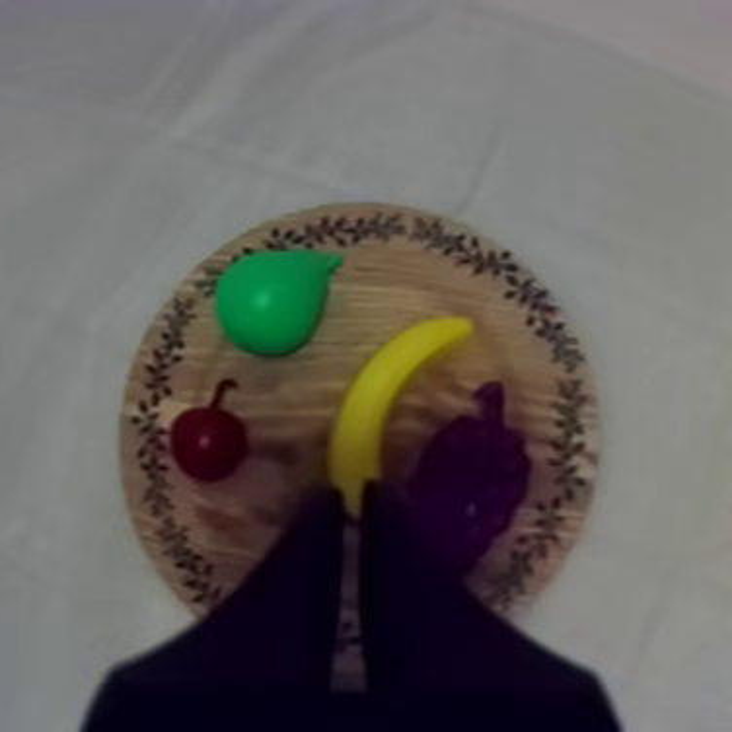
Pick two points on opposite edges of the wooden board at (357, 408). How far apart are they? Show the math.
Actual span ≈ 30.5 cm
Edge pixels: (123, 408), (594, 408)
Apparent span = 594 - 123 = 471 px
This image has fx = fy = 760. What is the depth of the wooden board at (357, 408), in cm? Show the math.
Depth = focal length × actual span / apparent span = 760 × 30.5 / 471 = 49.2 cm
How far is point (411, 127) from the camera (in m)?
0.54
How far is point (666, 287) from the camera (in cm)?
49.7
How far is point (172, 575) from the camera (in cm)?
44.9
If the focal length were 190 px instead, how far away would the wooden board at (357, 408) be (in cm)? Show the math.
Depth = focal length × actual span / apparent span = 190 × 30.5 / 471 = 12.3 cm
